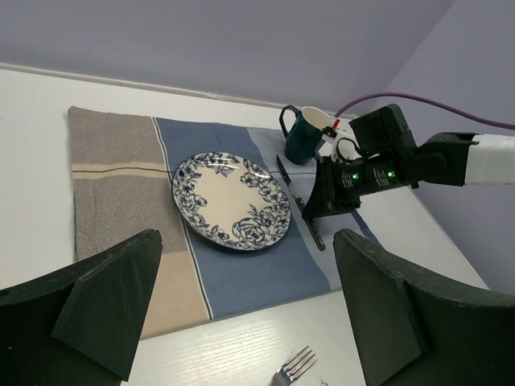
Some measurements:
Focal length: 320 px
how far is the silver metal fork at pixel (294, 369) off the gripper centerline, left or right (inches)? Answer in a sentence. Lining my fingers up with the silver metal fork at pixel (294, 369) takes a sideways move of 2.0 inches right.
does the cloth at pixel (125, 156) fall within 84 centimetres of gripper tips yes
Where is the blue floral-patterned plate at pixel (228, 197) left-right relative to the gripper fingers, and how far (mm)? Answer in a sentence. The left-right offset of the blue floral-patterned plate at pixel (228, 197) with respect to the end effector is 49 millimetres left.
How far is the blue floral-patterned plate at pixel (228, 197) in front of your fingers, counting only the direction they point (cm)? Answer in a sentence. Along where the gripper points, the separation between its tips and the blue floral-patterned plate at pixel (228, 197) is 26.9 centimetres.
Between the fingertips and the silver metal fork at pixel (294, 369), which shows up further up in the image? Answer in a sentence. The fingertips are further up in the image.
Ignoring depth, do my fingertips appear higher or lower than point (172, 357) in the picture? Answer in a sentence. In the picture, the fingertips appear higher than point (172, 357).
